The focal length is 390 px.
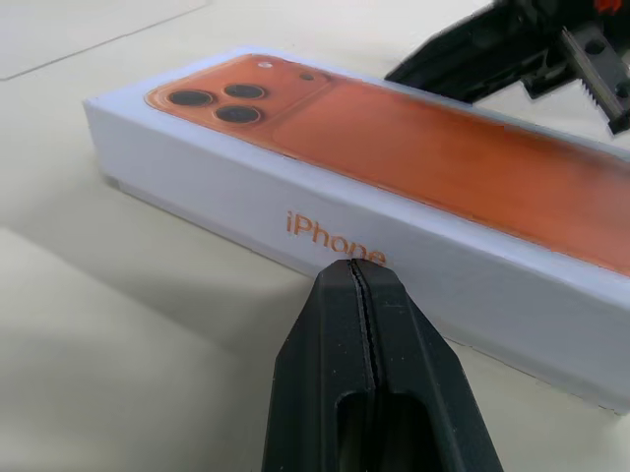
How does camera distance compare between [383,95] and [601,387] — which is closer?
[601,387]

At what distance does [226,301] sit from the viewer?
0.365 feet

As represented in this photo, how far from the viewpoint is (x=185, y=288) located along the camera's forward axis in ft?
0.371

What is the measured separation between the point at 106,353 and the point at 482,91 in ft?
0.555

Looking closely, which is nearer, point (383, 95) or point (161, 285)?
point (161, 285)

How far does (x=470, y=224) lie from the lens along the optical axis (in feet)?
0.299

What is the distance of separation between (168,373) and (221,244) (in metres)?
0.045

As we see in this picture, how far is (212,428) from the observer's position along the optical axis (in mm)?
86

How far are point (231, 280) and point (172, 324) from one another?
2.1 cm

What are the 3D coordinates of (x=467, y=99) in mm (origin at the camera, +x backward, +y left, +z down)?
(-167, -66, -60)

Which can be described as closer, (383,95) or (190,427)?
(190,427)

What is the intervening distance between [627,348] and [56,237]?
15.8cm

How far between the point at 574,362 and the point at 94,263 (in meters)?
0.134

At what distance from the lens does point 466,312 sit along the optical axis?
9.7 centimetres

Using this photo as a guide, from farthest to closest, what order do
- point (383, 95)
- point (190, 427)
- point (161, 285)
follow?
point (383, 95) → point (161, 285) → point (190, 427)

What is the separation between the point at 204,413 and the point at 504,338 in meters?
0.075

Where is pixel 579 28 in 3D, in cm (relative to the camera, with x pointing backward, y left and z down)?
(-14.0, -9.7, -7.7)

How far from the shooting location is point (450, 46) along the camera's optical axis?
0.158m

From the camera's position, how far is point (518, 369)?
10.3cm

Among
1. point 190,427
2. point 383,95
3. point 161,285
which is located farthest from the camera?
point 383,95

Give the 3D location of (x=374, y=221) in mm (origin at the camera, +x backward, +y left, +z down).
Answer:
(-93, -14, -4)

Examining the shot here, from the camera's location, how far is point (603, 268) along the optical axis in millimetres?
85

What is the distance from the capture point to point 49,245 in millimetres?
120
